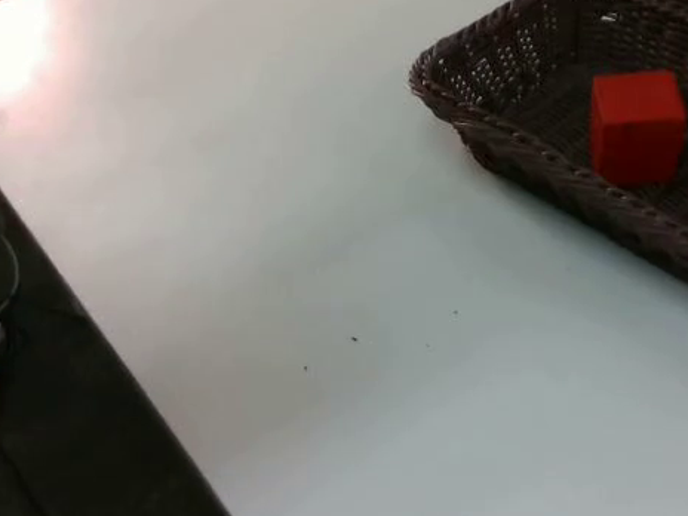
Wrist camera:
Input: I'm wondering whether the red cube at [638, 110] is less wide than 0.031 metres.
Output: Nope
